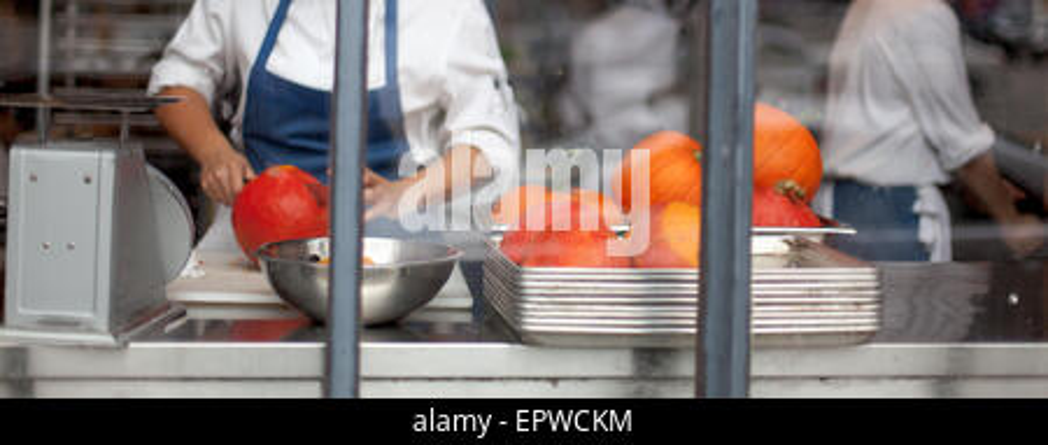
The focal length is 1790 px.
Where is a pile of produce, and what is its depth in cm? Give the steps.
Location: (664, 201)
Opposite edges: (501, 245), (820, 159)
Apparent size = sqrt((820 - 501)**2 + (245 - 159)**2) = 330 px
Real size ~ 57.6 cm
Distance from the camera = focal length * real size / apparent size = 1790 * 57.6 / 330 = 312.4 cm
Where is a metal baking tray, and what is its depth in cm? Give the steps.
Location: (671, 304)
Opposite edges: (490, 304), (881, 299)
Apparent size = sqrt((881 - 490)**2 + (304 - 299)**2) = 391 px
Real size ~ 62.7 cm
Distance from the camera = focal length * real size / apparent size = 1790 * 62.7 / 391 = 287.0 cm
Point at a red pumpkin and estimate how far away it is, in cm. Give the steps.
Location: (562, 238)
Opposite edges: (501, 243), (613, 236)
Apparent size = sqrt((613 - 501)**2 + (243 - 236)**2) = 112 px
Real size ~ 18.7 cm
Distance from the camera = focal length * real size / apparent size = 1790 * 18.7 / 112 = 298.9 cm
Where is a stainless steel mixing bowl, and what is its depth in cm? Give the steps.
Location: (378, 285)
Opposite edges: (264, 273), (448, 276)
Apparent size = sqrt((448 - 264)**2 + (276 - 273)**2) = 184 px
Real size ~ 30.5 cm
Distance from the camera = focal length * real size / apparent size = 1790 * 30.5 / 184 = 296.7 cm
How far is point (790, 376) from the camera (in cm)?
293.9
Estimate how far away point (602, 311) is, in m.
2.862
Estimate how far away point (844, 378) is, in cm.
294.1
